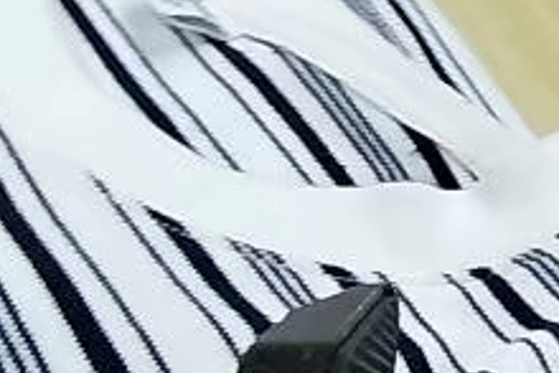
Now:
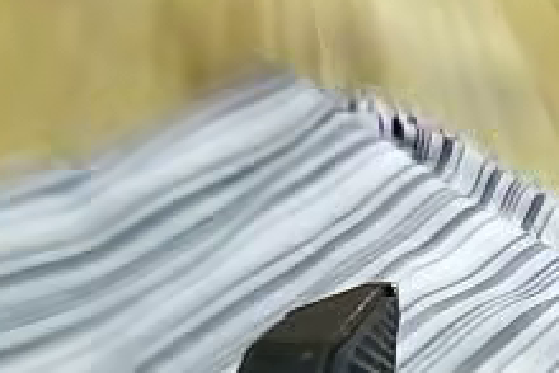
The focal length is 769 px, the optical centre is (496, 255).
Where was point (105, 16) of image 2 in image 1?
out of view
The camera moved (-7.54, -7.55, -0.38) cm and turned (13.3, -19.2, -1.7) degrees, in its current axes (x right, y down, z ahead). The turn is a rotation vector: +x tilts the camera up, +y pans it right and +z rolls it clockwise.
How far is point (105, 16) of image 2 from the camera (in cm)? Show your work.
In image 1: out of view, so can't triangulate
Depth by eye ≈ 29.8 cm
